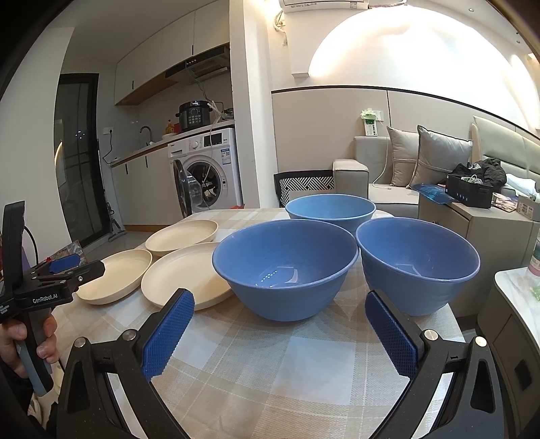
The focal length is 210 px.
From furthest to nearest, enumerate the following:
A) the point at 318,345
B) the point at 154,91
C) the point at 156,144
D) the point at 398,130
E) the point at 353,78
the point at 154,91
the point at 156,144
the point at 353,78
the point at 398,130
the point at 318,345

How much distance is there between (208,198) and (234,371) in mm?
1475

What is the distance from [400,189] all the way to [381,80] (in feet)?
3.445

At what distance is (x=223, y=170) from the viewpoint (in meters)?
1.372

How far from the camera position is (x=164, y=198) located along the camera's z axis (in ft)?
5.713

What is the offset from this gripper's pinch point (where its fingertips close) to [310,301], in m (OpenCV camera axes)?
(0.027, 0.027, 0.054)

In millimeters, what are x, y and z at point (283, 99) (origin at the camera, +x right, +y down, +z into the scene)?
(31, -1199, 1571)

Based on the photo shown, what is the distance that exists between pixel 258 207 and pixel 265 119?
736 mm

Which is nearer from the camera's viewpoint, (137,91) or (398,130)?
(398,130)

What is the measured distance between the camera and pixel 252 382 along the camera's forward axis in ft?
0.520

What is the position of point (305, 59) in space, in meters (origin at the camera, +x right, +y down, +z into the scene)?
(0.224, -1.516, 1.322)

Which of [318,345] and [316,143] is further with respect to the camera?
[316,143]

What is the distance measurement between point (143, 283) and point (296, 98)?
1832mm

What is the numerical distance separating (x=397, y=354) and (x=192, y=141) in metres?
1.618

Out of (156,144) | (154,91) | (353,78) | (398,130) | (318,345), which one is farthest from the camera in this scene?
(154,91)

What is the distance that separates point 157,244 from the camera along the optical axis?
482 mm

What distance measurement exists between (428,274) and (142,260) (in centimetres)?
53.6

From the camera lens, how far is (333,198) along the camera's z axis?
43.7 centimetres

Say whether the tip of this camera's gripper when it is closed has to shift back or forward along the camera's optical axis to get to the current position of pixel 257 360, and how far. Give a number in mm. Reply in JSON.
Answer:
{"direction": "forward", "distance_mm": 55}

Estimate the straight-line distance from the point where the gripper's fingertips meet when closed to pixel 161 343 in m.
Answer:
0.081

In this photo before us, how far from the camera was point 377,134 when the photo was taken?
57.27 inches

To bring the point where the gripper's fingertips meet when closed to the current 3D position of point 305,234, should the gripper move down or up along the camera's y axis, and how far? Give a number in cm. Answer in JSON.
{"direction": "up", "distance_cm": 3.4}

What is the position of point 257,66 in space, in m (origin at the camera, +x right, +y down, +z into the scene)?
(-0.177, -1.314, 1.226)

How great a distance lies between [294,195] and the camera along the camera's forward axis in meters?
1.880

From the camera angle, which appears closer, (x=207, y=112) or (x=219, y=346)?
(x=219, y=346)

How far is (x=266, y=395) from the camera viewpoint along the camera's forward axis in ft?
0.474

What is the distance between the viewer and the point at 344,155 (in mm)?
1637
